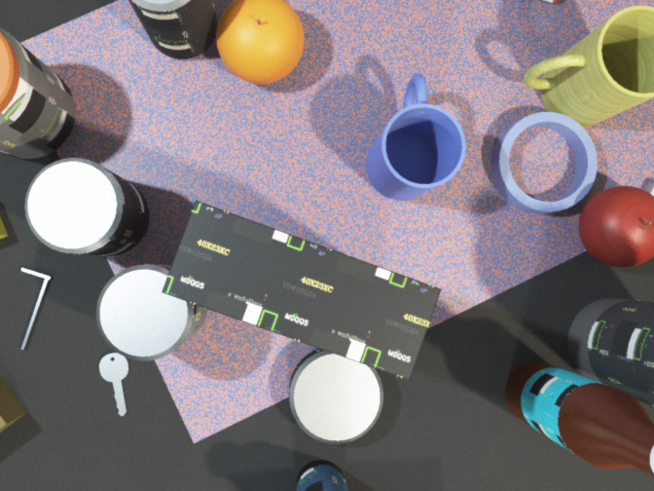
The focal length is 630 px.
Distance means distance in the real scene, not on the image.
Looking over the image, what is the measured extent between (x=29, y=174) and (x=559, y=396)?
50.5cm

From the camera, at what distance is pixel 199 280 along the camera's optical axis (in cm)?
38.1

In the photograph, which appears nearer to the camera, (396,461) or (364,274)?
(364,274)

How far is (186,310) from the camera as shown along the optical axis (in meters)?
0.48

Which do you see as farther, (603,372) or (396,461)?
(396,461)

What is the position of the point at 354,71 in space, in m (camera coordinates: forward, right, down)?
(0.613, 0.027, -0.168)

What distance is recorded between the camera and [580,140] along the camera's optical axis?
0.60 meters

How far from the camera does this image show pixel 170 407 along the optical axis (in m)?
0.59

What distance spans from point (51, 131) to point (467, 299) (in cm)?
41.0

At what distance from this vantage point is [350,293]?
1.272 feet

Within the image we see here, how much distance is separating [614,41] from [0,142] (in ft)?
1.78

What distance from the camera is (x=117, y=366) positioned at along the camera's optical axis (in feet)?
1.92

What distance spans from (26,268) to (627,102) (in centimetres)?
54.8

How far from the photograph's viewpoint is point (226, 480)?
1.938ft

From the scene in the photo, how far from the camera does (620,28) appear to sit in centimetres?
55.9

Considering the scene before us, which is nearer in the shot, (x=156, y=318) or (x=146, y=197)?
(x=156, y=318)

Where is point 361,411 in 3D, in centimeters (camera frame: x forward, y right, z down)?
(56.7, 3.1, 14.8)
